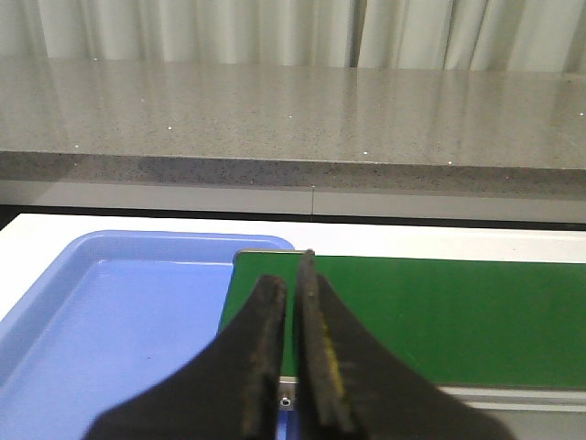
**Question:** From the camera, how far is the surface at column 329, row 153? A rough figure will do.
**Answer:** 62 cm.

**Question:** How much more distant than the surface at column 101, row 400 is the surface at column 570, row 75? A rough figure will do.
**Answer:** 73 cm.

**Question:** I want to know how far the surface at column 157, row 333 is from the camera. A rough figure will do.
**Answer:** 44 cm.

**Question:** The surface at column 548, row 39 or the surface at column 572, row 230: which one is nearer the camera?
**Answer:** The surface at column 572, row 230.

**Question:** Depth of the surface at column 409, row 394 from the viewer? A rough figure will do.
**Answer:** 6 cm.

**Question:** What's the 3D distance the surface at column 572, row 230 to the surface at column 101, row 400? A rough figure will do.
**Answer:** 61 cm.

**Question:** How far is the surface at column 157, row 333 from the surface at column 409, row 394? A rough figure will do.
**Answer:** 41 cm.

